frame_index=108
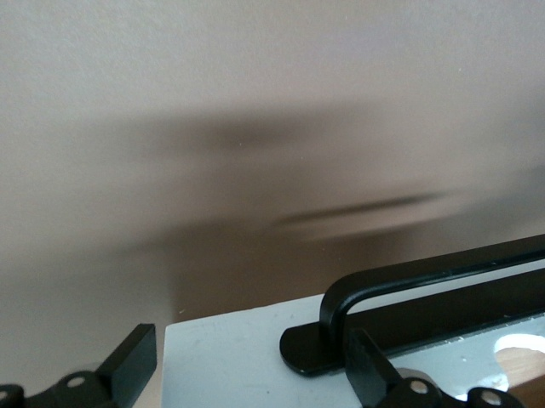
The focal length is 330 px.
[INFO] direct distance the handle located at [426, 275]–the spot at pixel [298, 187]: 15.3 cm
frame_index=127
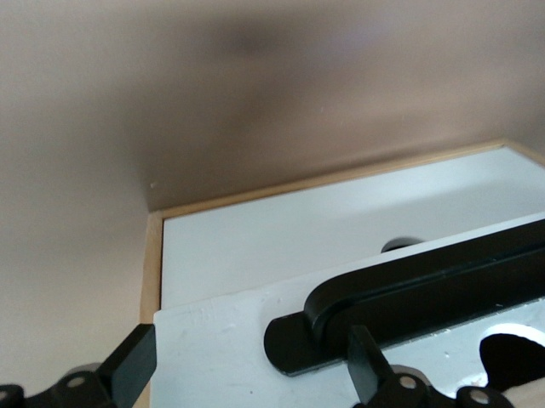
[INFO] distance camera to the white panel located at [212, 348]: 17.0 cm
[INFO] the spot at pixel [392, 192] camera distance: 29.0 cm
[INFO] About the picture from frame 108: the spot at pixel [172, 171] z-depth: 25.8 cm
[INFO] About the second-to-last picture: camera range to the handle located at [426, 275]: 15.8 cm
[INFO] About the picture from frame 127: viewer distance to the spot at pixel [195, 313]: 18.5 cm
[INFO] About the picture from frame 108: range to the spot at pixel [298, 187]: 29.2 cm
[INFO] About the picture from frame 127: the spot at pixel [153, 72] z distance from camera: 21.4 cm
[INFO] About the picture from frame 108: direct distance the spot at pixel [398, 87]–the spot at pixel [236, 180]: 16.2 cm
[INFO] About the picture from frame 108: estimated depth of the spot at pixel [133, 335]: 13.6 cm
